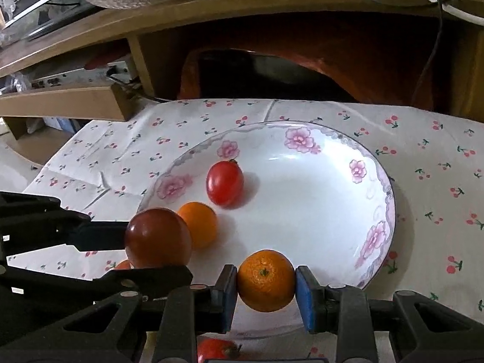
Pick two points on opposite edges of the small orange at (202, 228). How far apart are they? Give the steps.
Physical span ≈ 3.4 cm
Edge pixels: (191, 202), (210, 246)
Span in the image = √((210 - 191)² + (246 - 202)²) = 48 px
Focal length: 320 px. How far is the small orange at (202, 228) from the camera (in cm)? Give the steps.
Distance = focal length · physical span / span in the image = 320 · 3.4 / 48 = 22.7 cm
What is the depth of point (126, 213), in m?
0.275
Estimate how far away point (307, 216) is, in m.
0.230
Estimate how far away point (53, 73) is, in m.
0.471
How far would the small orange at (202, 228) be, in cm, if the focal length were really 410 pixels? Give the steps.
Distance = focal length · physical span / span in the image = 410 · 3.4 / 48 = 29.0 cm
